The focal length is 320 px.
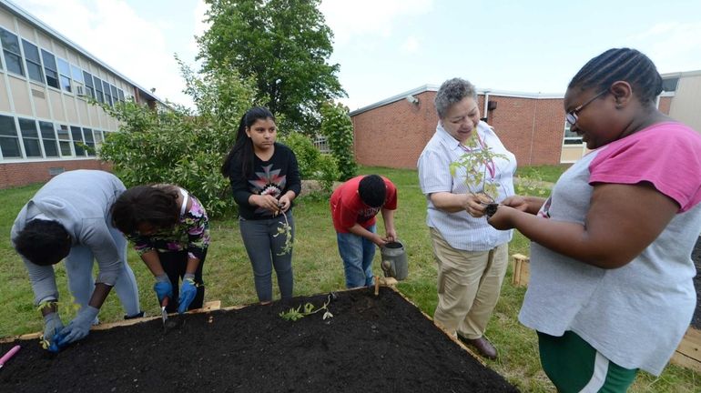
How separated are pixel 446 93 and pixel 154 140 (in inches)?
220

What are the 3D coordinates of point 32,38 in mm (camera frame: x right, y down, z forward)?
(-11898, -5906, 12008)

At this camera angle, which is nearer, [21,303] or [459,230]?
[459,230]

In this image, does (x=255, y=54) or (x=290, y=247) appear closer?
(x=290, y=247)

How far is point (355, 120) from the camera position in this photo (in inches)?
774

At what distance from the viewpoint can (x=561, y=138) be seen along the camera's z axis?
15.5 meters

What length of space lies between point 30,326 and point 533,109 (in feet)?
56.2

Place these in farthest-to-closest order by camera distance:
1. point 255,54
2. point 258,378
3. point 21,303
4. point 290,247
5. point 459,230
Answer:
1. point 255,54
2. point 21,303
3. point 290,247
4. point 459,230
5. point 258,378

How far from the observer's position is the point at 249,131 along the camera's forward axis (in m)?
2.32

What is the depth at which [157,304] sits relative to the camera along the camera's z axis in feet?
10.4

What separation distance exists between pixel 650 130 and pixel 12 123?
1593 centimetres

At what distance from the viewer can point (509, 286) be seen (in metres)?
3.32

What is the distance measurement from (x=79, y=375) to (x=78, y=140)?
18.0 m

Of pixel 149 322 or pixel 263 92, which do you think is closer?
pixel 149 322

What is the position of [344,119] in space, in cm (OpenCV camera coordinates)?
(-15, -191, 797)

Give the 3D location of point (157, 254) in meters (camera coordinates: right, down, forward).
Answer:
(-1.34, 0.40, 2.22)

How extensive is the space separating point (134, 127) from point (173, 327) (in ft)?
17.4

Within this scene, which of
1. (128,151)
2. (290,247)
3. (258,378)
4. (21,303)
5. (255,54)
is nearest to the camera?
(258,378)

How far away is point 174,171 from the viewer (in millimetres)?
5590

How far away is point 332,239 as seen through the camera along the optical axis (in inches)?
197

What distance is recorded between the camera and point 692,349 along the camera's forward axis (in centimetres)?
206

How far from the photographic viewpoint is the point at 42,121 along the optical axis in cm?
1239

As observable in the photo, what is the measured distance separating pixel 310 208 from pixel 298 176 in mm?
4534
